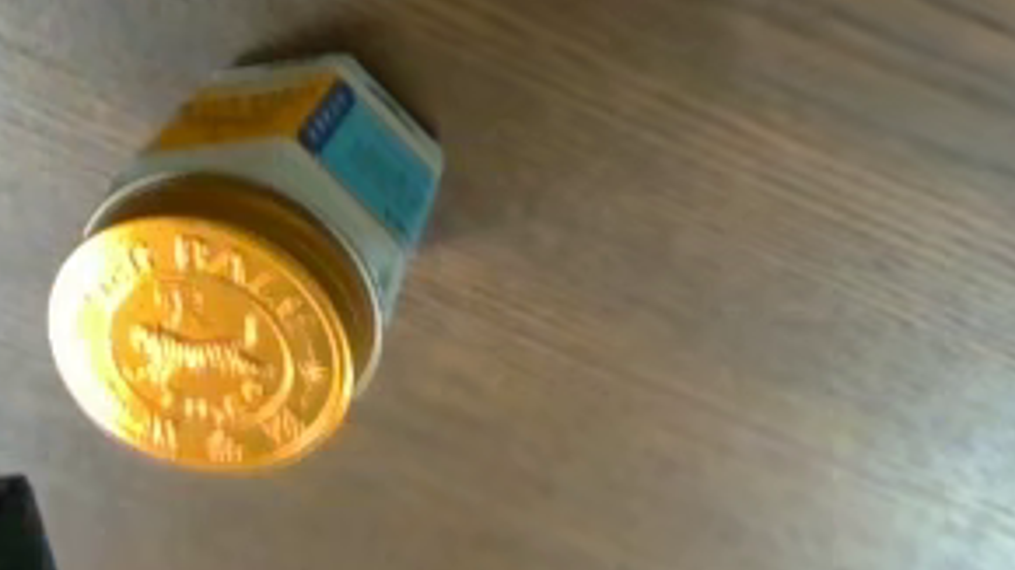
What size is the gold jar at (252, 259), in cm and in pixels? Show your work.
Actual size ≈ 6.0 cm
Opposite edges: (138, 450), (364, 75)
Apparent size = √((364 − 138)² + (450 − 75)²) = 438 px
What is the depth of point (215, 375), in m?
0.140
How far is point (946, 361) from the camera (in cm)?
19.2
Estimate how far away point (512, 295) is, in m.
0.193
